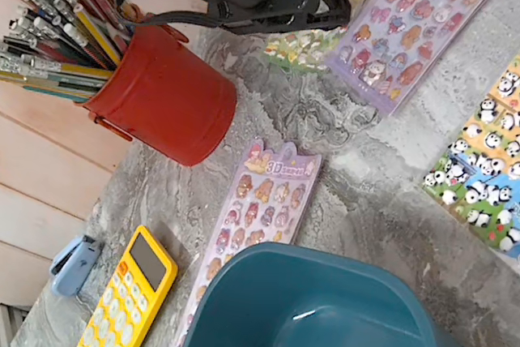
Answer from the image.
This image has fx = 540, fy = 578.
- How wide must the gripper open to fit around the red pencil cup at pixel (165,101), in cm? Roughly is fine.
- It measures about 11 cm.
